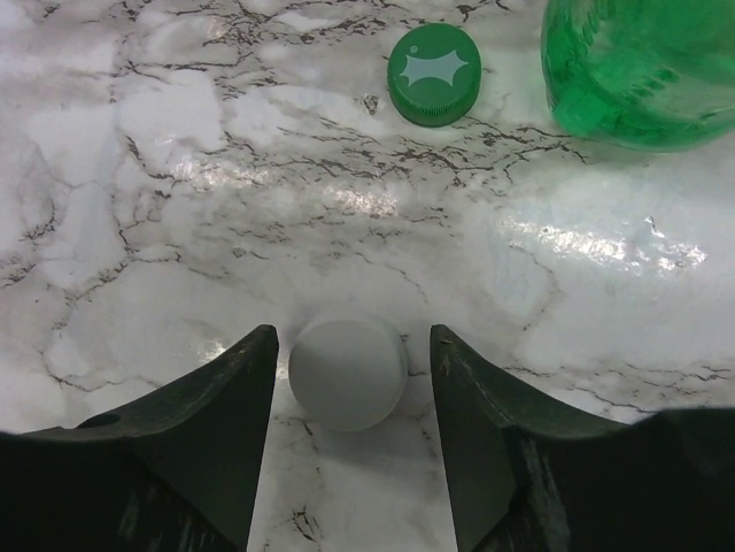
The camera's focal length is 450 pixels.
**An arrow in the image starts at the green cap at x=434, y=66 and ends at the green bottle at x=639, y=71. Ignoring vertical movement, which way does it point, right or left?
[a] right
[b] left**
a

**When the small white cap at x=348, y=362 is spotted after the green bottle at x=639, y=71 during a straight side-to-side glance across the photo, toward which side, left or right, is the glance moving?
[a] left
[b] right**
a

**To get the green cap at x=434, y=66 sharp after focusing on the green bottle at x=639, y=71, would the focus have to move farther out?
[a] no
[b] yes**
b

